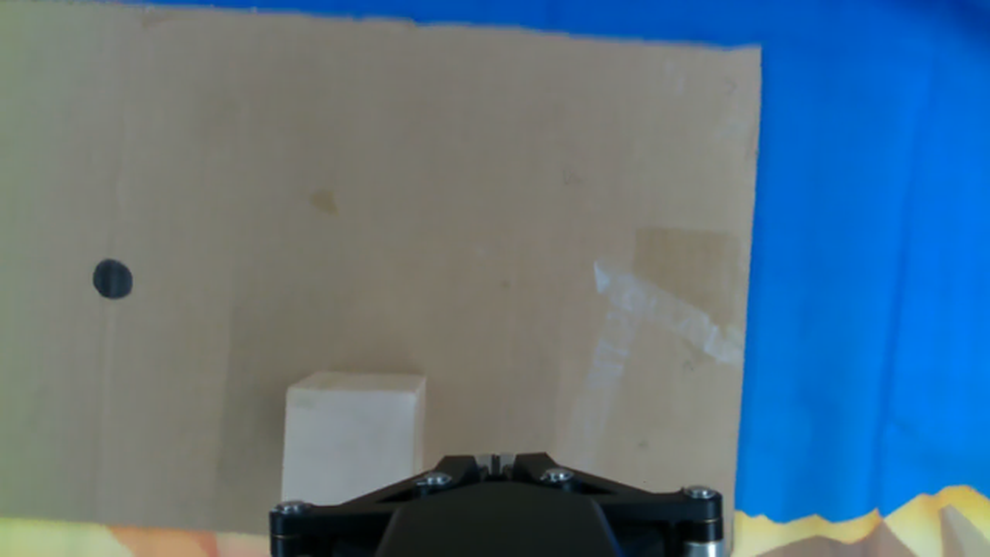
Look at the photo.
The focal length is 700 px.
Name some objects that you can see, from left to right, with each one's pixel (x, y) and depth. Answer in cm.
1. black round disc: [113, 280]; 38.5 cm
2. white block: [348, 435]; 32.5 cm

